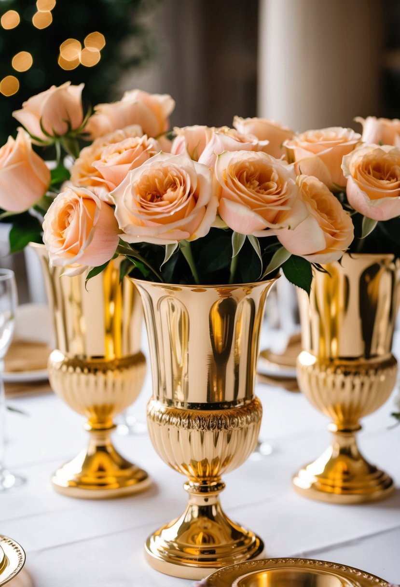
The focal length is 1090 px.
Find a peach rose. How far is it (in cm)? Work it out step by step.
Location: (165, 201)
Edges: (116, 215), (211, 188)
Apparent size = √((211 - 116)² + (215 - 188)²) = 99 px
Physical size ≈ 7.7 cm
Distance from the camera = focal length · physical size / apparent size = 1090 · 7.7 / 99 = 84.8 cm
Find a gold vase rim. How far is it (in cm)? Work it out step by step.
Location: (205, 286)
Edges: (128, 276), (273, 282)
Apparent size = √((273 - 128)² + (282 - 276)²) = 145 px
Physical size ≈ 12.2 cm
Distance from the camera = focal length · physical size / apparent size = 1090 · 12.2 / 145 = 91.7 cm
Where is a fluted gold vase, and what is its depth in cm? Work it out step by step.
Location: (203, 413)
Edges: (198, 578), (205, 287)
Apparent size = √((205 - 198)² + (578 - 287)²) = 291 px
Physical size ≈ 25.5 cm
Distance from the camera = focal length · physical size / apparent size = 1090 · 25.5 / 291 = 95.5 cm
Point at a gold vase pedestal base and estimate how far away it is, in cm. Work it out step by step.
Location: (201, 538)
Edges: (146, 556), (239, 524)
Apparent size = √((239 - 146)² + (556 - 524)²) = 98 px
Physical size ≈ 8.7 cm
Distance from the camera = focal length · physical size / apparent size = 1090 · 8.7 / 98 = 96.8 cm
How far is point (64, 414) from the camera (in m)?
1.327
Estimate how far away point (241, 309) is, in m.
0.937
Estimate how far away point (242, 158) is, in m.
0.857
